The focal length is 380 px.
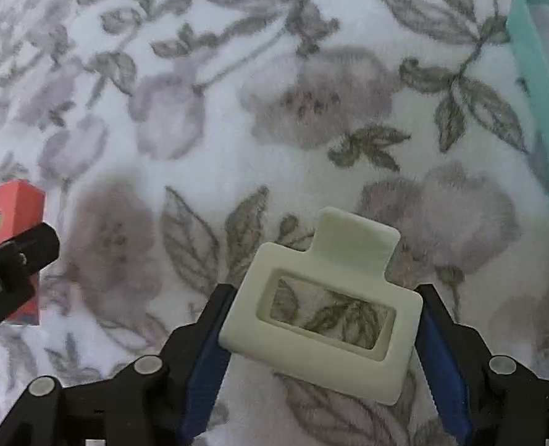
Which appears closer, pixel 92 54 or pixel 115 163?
pixel 115 163

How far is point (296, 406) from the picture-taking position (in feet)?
0.465

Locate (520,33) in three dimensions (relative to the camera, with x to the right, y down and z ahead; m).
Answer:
(0.112, -0.087, 0.132)

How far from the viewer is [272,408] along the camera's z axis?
5.68 inches

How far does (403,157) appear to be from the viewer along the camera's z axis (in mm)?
153

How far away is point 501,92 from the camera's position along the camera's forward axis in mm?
146

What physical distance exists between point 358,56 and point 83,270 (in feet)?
0.596

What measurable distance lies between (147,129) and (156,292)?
8.8 cm

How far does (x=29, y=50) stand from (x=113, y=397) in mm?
343

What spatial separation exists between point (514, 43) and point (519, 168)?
0.068m

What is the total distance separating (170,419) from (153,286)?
0.357ft

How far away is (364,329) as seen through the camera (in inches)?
5.60

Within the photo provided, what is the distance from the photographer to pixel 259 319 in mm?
99

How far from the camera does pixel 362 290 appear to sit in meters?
0.103

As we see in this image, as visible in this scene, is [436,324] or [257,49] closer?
[436,324]

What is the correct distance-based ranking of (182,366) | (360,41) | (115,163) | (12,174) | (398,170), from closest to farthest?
(182,366) → (398,170) → (360,41) → (115,163) → (12,174)

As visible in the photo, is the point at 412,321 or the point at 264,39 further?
the point at 264,39

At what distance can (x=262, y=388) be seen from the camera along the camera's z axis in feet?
0.483

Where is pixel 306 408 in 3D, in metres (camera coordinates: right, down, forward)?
(0.011, 0.075, 0.140)

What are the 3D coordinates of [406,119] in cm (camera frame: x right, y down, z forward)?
(5.8, -4.5, 15.7)

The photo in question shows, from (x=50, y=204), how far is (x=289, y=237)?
0.507ft

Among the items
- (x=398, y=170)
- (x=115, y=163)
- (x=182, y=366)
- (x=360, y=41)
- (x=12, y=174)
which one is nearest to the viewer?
(x=182, y=366)

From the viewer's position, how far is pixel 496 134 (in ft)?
0.469
